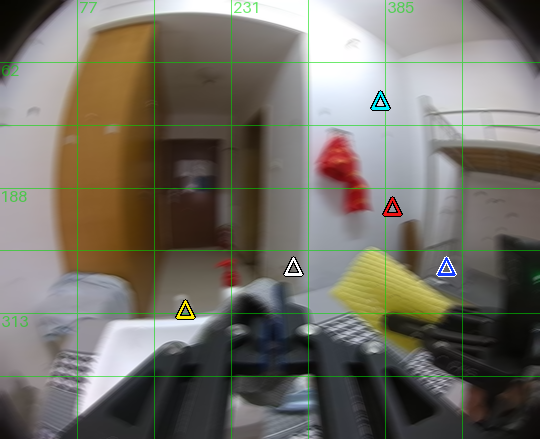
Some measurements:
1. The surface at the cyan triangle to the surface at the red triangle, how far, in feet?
4ft.
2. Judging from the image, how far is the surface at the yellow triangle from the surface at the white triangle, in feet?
4ft.
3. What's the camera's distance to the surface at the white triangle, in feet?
6ft.
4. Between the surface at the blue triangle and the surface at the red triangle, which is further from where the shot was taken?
The surface at the red triangle.
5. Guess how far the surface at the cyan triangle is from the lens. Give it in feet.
5ft.
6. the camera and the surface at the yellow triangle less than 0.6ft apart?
No.
